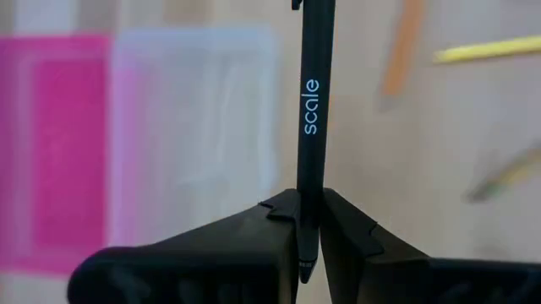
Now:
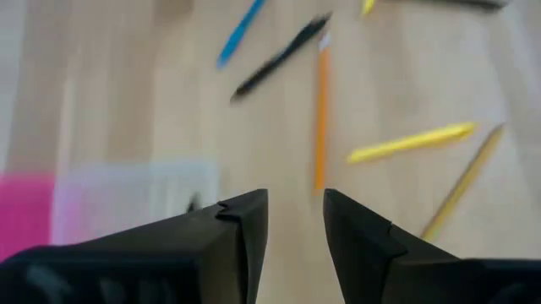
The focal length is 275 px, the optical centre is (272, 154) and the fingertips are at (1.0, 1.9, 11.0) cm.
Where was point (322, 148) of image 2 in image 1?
[406, 38]
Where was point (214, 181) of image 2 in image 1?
[270, 62]
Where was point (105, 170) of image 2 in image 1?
[159, 34]
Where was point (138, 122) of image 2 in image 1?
out of view
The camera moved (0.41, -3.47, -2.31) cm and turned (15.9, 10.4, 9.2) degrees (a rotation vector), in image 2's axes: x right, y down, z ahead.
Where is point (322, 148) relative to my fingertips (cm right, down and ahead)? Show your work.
In image 1: (406, 38)
Lens distortion: small
Corrected for the turn = (406, 38) rotated by (-15.9, -10.4, -9.2) degrees = (330, 111)
Parallax in y = 111 - 148 = -37 px
Pixels from centre = 111 - 154 = -43 px
Depth = (focal length * move down - pixels from centre * move ahead) / parallax = (275 * (-3.47) - (-43) * (-2.31)) / (-37) = (-954.25 - 99.33) / (-37) = -1053.58 / (-37) = 28.5 cm
Right of the camera = (x - centre x) * depth / focal length = (322 - 272) * 28.5 / 275 = 5.2 cm
Down from the camera = (y - centre y) * depth / focal length = (148 - 154) * 28.5 / 275 = -0.6 cm
Offset = (right, down, depth) - fingertips = (5.2, -0.6, 28.5) - (1.0, 1.9, 11.0) = (4.2, -2.5, 17.5) cm
If I closed now, would that point be between the fingertips? no
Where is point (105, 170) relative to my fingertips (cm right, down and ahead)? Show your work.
In image 1: (159, 34)
Lens distortion: small
Corrected for the turn = (159, 34) rotated by (-15.9, -10.4, -9.2) degrees = (93, 133)
Parallax in y = 133 - 170 = -37 px
Pixels from centre = 133 - 154 = -21 px
Depth = (focal length * move down - pixels from centre * move ahead) / parallax = (275 * (-3.47) - (-21) * (-2.31)) / (-37) = (-954.25 - 48.51) / (-37) = -1002.76 / (-37) = 27.1 cm
Right of the camera ~ -16.8 cm
Down from the camera ~ 1.5 cm
Offset = (right, down, depth) - fingertips = (-16.8, 1.5, 27.1) - (1.0, 1.9, 11.0) = (-17.8, -0.4, 16.1) cm
If I closed now, would that point be between the fingertips? no
